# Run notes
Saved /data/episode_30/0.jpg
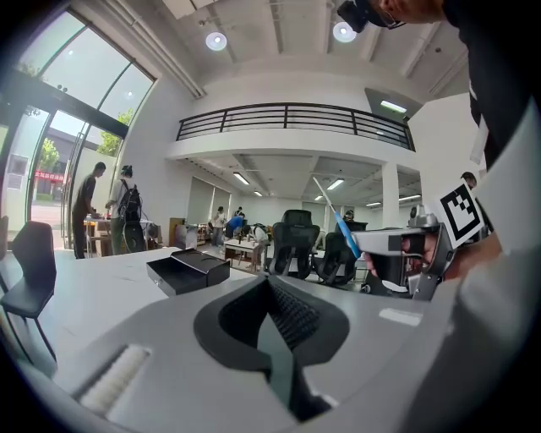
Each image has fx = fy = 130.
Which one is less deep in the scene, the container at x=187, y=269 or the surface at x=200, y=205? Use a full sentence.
Out of the container at x=187, y=269 and the surface at x=200, y=205, closest to the camera is the container at x=187, y=269.
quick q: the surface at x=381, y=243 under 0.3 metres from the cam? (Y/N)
Y
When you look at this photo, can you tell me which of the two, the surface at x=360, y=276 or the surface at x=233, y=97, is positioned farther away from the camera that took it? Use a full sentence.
Of the surface at x=360, y=276 and the surface at x=233, y=97, the one with the larger depth is the surface at x=233, y=97.
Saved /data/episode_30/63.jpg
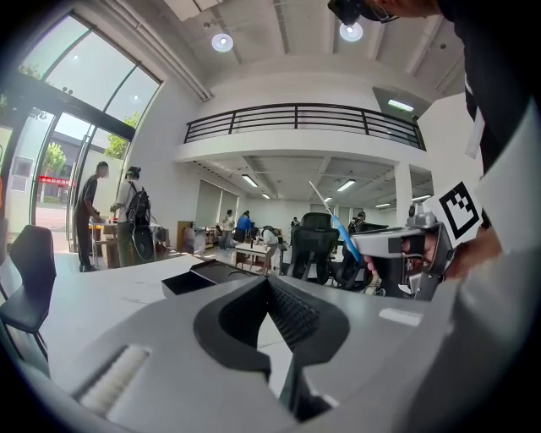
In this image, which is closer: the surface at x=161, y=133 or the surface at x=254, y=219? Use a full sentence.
When the surface at x=161, y=133 and the surface at x=254, y=219 are compared by distance to the camera, the closer is the surface at x=161, y=133.
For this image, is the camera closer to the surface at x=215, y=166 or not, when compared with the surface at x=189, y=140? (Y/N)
N
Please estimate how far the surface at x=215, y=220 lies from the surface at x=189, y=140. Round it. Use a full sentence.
The 3D distance between the surface at x=215, y=220 and the surface at x=189, y=140 comes to 3.2 metres.
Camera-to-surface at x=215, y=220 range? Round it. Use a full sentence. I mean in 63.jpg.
The surface at x=215, y=220 sits 5.2 metres from the camera.
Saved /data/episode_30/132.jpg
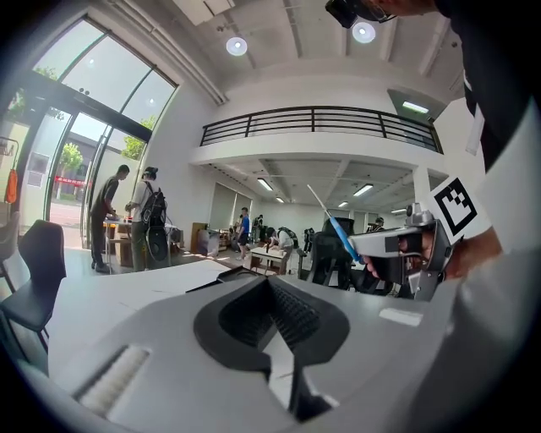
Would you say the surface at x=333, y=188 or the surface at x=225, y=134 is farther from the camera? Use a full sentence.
Measured from the camera, the farther of the surface at x=333, y=188 and the surface at x=225, y=134 is the surface at x=333, y=188.
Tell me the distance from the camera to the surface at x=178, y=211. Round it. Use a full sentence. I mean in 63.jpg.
Seen from the camera, the surface at x=178, y=211 lies at a depth of 3.4 metres.
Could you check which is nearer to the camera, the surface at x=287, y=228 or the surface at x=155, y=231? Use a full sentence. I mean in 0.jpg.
Depth-wise, of the surface at x=287, y=228 and the surface at x=155, y=231, the nearer is the surface at x=287, y=228.
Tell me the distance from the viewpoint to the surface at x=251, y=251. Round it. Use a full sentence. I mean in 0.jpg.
The z-distance from the camera to the surface at x=251, y=251 is 2.3 metres.
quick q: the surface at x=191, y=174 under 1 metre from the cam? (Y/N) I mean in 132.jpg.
N
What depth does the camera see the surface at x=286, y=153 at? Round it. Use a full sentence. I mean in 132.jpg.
The range from the camera to the surface at x=286, y=153 is 2.3 metres.
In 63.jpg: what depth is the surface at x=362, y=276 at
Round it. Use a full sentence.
The distance from the camera to the surface at x=362, y=276 is 1.2 metres.
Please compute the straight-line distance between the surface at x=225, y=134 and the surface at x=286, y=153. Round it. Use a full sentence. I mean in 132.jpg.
distance from the surface at x=225, y=134 to the surface at x=286, y=153 is roughly 2.0 metres
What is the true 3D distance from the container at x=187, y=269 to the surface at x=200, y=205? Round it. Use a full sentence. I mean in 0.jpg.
The surface at x=200, y=205 lies at a distance from the container at x=187, y=269 of about 4.9 metres.
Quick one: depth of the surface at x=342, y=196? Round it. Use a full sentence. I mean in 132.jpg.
The camera is separated from the surface at x=342, y=196 by 4.7 metres.
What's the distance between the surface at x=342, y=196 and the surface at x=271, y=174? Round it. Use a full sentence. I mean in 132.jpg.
The 3D distance between the surface at x=342, y=196 and the surface at x=271, y=174 comes to 3.1 metres.
